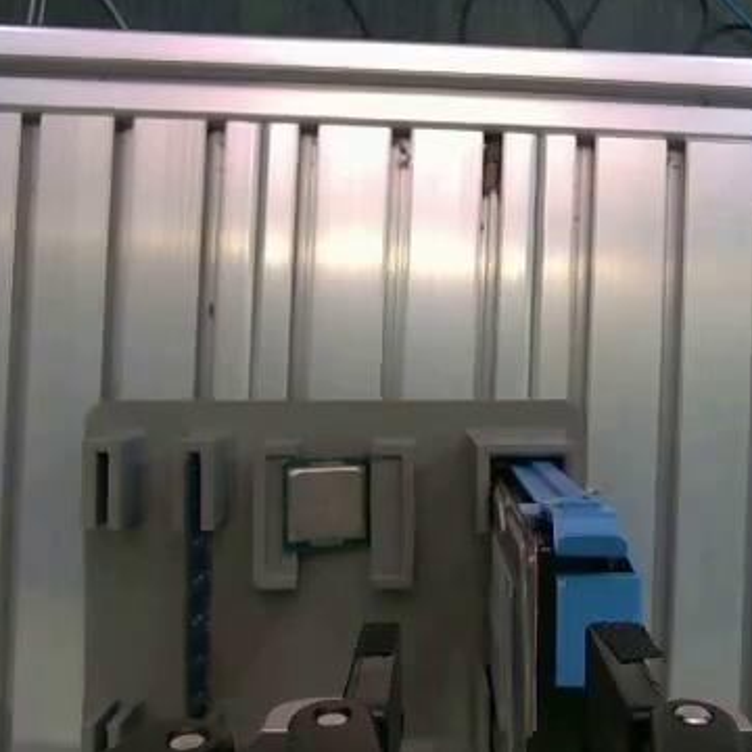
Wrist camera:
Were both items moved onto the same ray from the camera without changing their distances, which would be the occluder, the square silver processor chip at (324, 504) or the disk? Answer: the disk
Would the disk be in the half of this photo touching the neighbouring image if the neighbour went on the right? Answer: yes
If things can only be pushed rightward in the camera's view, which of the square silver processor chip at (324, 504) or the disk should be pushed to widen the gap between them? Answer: the disk
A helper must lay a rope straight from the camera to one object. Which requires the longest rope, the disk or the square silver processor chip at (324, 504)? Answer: the square silver processor chip
